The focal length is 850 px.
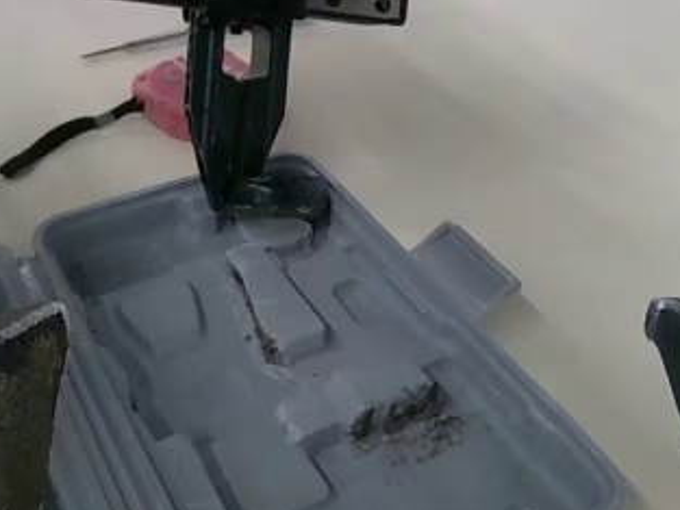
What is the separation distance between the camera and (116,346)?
28.1cm

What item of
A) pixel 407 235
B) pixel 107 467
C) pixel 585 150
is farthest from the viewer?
pixel 585 150

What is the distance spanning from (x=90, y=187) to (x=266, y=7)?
120mm

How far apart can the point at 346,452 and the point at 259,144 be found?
0.418 ft

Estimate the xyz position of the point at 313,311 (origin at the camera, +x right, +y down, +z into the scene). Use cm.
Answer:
(-1.0, 1.9, 29.4)

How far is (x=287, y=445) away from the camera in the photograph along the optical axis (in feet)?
0.826

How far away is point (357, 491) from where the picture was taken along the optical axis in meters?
0.242

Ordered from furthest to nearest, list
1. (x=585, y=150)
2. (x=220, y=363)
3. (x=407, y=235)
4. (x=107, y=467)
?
1. (x=585, y=150)
2. (x=407, y=235)
3. (x=220, y=363)
4. (x=107, y=467)

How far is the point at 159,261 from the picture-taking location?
314 millimetres

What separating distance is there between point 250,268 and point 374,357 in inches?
2.34

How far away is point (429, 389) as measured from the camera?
0.881 feet

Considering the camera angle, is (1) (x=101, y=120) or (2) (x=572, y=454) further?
(1) (x=101, y=120)

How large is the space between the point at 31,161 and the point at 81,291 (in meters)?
0.107

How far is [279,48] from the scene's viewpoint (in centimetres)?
31.4

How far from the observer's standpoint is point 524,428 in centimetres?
25.8

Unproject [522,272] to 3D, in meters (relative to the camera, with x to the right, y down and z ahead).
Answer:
(0.069, 0.007, 0.333)

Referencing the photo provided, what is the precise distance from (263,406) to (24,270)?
10.6 centimetres

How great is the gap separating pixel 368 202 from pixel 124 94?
0.488 ft

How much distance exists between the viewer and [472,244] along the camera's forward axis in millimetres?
309

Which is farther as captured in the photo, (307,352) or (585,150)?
(585,150)

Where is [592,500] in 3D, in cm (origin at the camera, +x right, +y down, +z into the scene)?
(7.0, 6.8, 24.0)

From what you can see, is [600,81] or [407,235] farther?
[600,81]

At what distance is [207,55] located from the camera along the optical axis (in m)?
0.308
